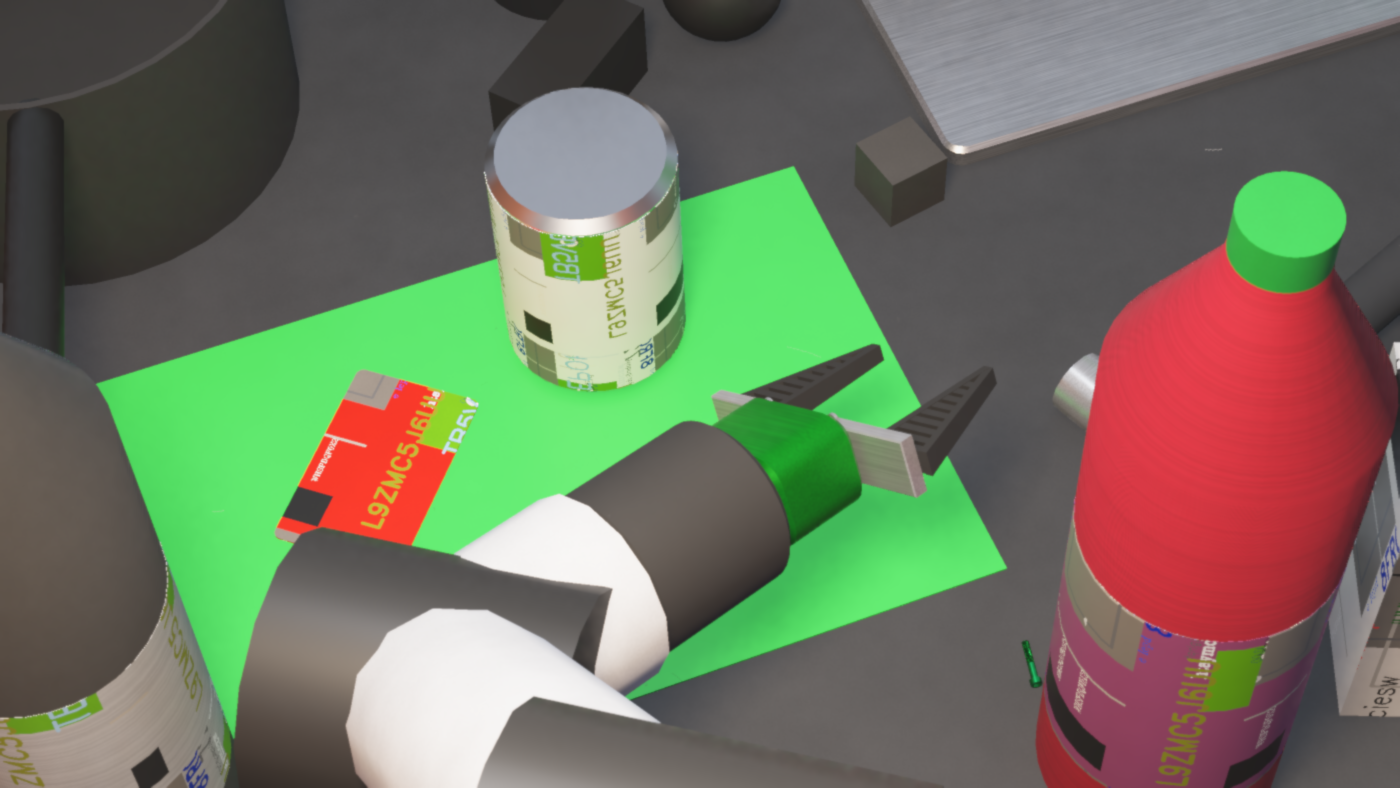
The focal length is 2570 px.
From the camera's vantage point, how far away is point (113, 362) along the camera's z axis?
1.066 m

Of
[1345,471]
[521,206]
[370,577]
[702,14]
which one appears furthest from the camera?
[702,14]

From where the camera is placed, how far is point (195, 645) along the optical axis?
0.863 meters

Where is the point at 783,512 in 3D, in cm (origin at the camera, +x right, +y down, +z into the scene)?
(2.8, 4.0, 85.8)

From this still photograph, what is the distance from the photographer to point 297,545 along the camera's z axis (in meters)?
0.805

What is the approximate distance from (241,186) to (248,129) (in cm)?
2.9

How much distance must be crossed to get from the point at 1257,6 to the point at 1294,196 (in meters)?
0.471

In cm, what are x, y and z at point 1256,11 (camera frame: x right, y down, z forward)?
(24.8, -17.1, 114.6)

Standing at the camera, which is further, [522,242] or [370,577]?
[522,242]

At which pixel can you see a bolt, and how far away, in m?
[1031,665], 0.968 m

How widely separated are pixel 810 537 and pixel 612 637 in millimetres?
205

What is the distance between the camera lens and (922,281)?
1079mm

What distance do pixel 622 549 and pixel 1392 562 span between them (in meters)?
0.265

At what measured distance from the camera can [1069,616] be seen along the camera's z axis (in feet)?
2.796

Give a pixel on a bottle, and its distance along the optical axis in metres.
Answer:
[1215, 506], 0.740 metres

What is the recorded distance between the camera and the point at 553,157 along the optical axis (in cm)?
97.8

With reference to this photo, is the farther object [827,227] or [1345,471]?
[827,227]

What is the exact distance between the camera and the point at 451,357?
1.061 m

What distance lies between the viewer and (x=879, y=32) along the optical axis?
3.768 ft
